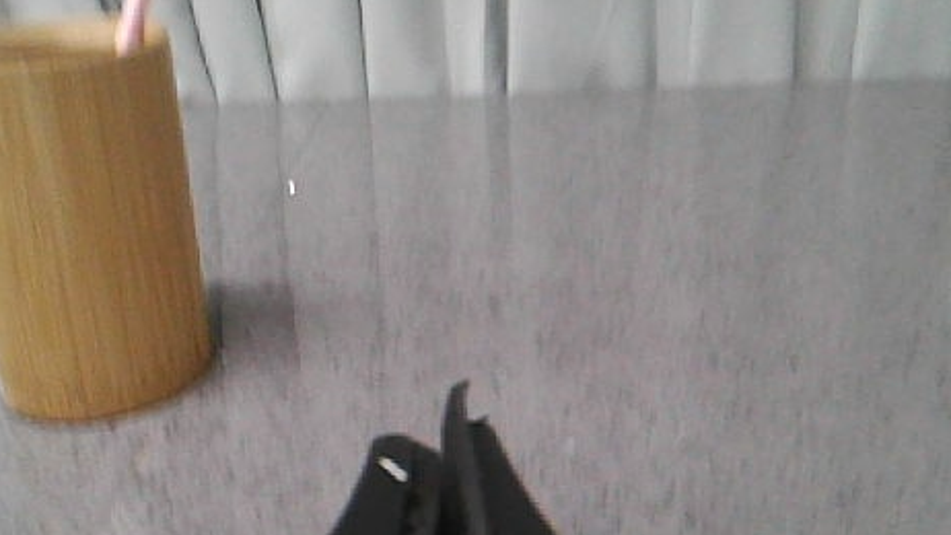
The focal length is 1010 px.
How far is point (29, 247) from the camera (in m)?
0.345
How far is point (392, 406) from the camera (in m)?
0.372
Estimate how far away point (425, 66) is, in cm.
78.1
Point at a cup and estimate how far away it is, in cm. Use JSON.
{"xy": [60, 126], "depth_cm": 33.2}
